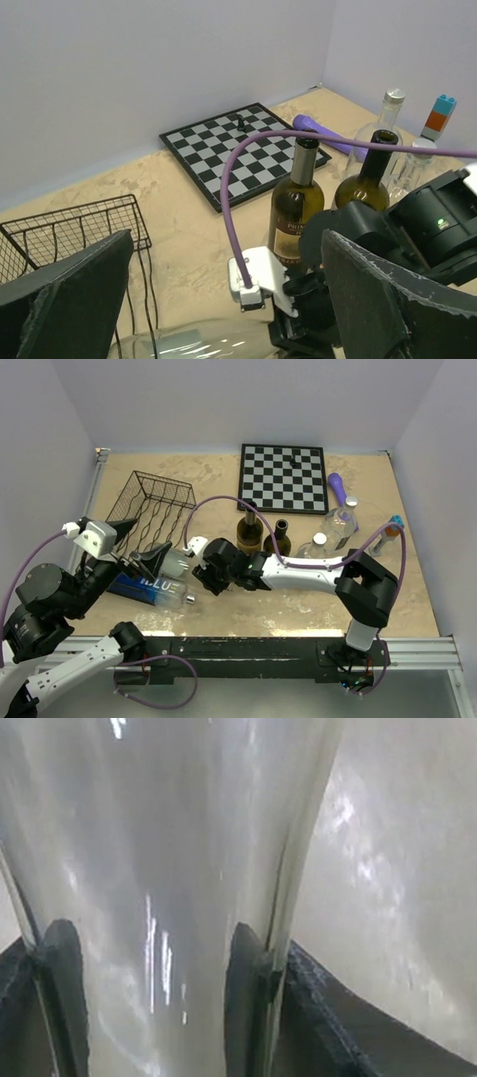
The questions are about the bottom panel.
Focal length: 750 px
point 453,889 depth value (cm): 21
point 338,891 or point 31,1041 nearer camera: point 31,1041
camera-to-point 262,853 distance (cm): 21
